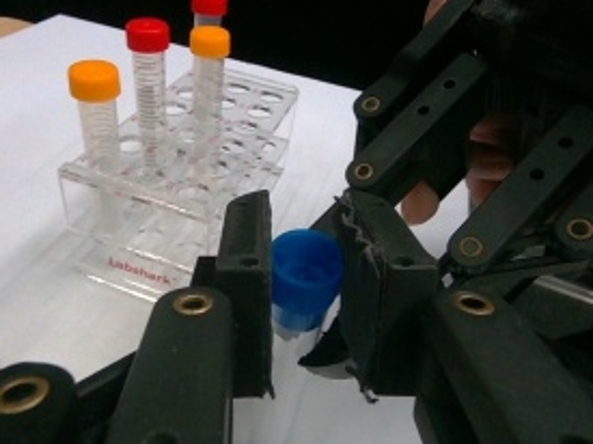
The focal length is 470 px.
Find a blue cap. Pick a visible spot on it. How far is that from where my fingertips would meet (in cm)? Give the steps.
Where the fingertips would meet: at (300, 247), depth ≈ 11.4 cm
Blue cap: at (307, 253), depth ≈ 9.0 cm
Ahead = object depth − fingertip depth = 9.0 − 11.4 = -2.4 cm
Right of the fingertips ≈ -0.1 cm
Down from the fingertips ≈ 0.0 cm
Total distance = √(ahead² + right² + down²) = √((-2.4)² + (-0.1)² + 0.0²) = 2.4 cm
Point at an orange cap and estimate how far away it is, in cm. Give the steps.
Pixel: (93, 80)
Opposite edges: (70, 80), (119, 80)
Apparent size = 119 − 70 = 49 px
Real size ≈ 2.0 cm
Distance = focal length × real size ÷ apparent size = 470 × 2.0 ÷ 49 = 19.2 cm
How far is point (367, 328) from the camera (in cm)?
7.9
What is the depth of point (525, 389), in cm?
5.3
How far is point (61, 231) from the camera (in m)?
0.291
